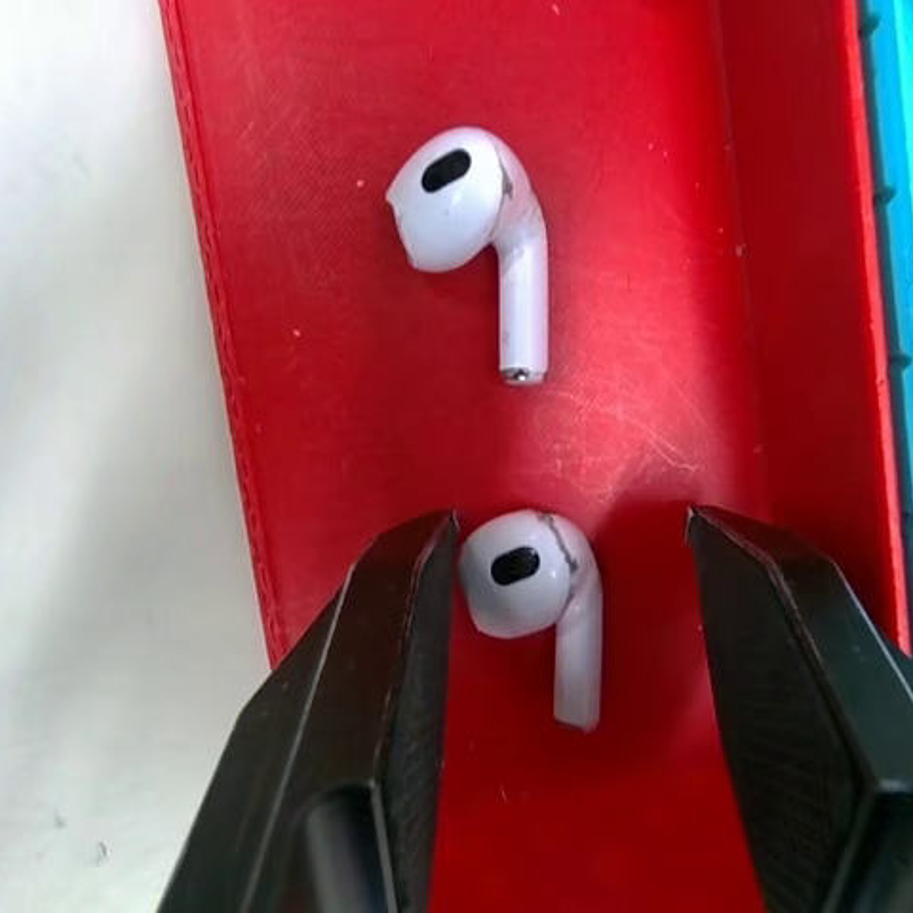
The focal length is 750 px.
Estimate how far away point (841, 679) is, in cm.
6.2
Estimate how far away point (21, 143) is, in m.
0.096
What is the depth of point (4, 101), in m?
0.095
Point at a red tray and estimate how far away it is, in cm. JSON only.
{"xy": [685, 134], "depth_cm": 10.4}
